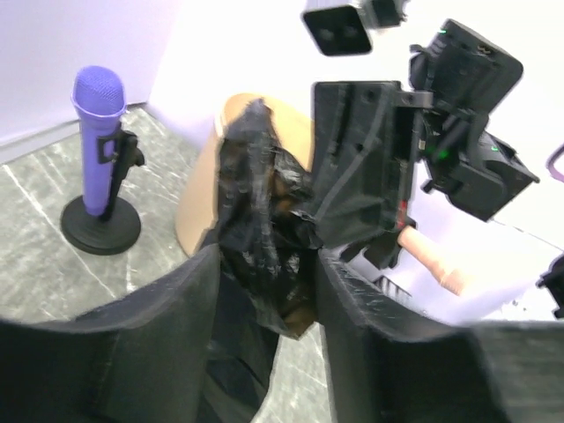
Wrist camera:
* **the point at (509, 218) camera distance:** 0.682 metres
* **est. distance the point at (322, 123) to the point at (128, 235):** 0.425 metres
* **the point at (115, 222) depth from viewpoint:** 0.542 metres
* **estimated depth of the point at (322, 123):** 0.230 metres
* **farther target (the point at (380, 82), the point at (109, 245)):** the point at (109, 245)
